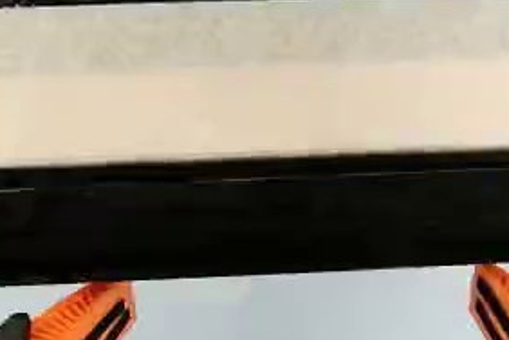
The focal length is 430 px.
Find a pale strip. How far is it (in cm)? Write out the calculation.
Position in the image: (37, 85)
Edges: (334, 0), (339, 152)
Span in the image = √((339 − 334)² + (152 − 0)²) = 152 px
Real span ≈ 4.8 cm
Depth = focal length × real span / span in the image = 430 × 4.8 / 152 = 13.6 cm
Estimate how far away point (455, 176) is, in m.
0.15
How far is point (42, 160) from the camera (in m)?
0.14
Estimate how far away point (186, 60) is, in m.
0.14
